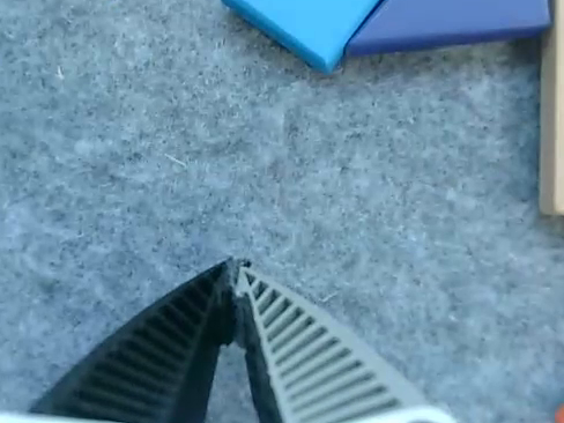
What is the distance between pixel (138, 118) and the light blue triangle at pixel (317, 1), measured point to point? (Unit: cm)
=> 5.4 centimeters.
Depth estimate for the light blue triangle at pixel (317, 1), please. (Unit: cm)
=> 12.5 centimeters.
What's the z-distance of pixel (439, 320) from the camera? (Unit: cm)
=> 12.8 centimeters.
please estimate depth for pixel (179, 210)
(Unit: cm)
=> 13.5 centimeters.
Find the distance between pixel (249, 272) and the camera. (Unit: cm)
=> 12.0 centimeters.
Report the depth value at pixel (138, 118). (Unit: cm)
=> 13.6 centimeters.
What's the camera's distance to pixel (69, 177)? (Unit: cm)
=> 13.7 centimeters.
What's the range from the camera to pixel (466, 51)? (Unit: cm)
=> 13.0 centimeters.
